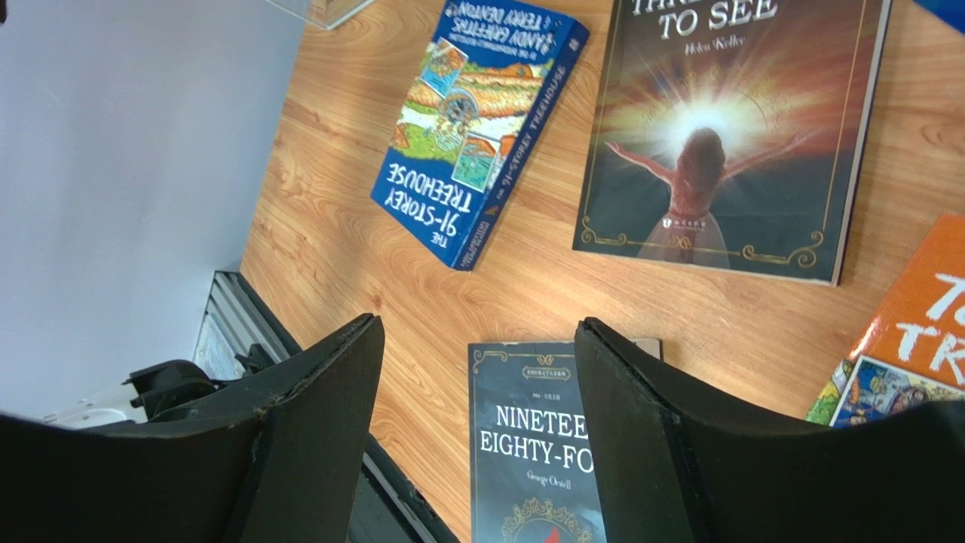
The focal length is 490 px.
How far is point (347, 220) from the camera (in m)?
0.534
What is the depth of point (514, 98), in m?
0.350
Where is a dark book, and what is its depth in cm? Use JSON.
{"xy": [739, 76], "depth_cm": 25.6}
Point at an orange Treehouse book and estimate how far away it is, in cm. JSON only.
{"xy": [902, 366], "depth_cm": 19.2}
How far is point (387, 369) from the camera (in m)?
0.462
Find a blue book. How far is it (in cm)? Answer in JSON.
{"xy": [503, 47], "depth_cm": 36.0}
